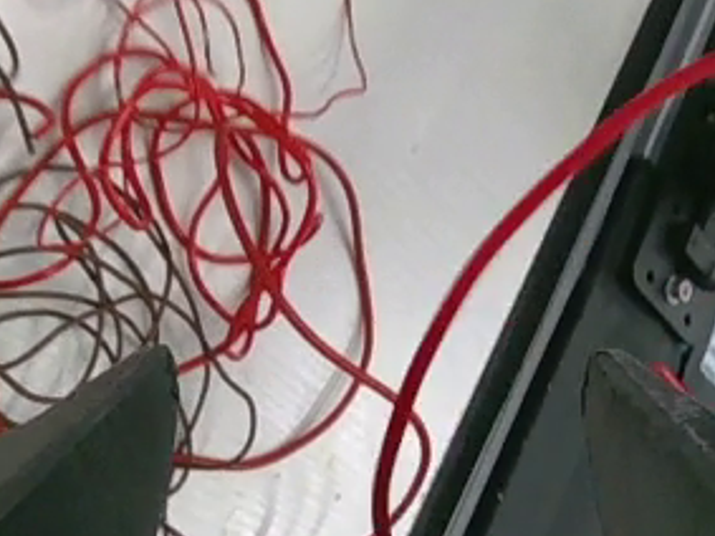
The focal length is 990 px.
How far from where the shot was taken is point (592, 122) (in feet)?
1.501

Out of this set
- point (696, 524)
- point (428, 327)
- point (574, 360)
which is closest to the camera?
point (696, 524)

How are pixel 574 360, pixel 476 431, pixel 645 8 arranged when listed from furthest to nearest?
pixel 645 8 → pixel 574 360 → pixel 476 431

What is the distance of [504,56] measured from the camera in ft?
1.368

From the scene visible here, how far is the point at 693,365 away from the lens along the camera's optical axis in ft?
1.664

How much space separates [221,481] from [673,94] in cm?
30.3

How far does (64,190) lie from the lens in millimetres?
293

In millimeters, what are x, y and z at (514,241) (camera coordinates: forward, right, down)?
(426, 68, -12)

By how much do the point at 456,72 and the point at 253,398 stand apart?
0.511 ft

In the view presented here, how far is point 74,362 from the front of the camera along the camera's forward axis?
0.983ft

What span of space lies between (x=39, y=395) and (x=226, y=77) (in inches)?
4.66

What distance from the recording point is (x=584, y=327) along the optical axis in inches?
17.87

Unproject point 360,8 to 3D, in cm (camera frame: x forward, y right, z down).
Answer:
(36.6, 0.1, -9.6)

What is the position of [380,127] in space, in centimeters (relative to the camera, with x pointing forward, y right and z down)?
(37.4, 0.9, -5.3)

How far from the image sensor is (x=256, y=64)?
1.108 ft

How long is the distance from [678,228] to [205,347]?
10.60 inches

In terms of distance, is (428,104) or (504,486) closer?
(428,104)

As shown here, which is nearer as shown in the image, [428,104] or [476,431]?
[428,104]

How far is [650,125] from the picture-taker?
19.21 inches

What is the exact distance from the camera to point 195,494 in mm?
329

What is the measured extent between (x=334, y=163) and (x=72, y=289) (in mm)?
107

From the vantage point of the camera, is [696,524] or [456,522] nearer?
[696,524]

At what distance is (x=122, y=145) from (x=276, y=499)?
13.4cm
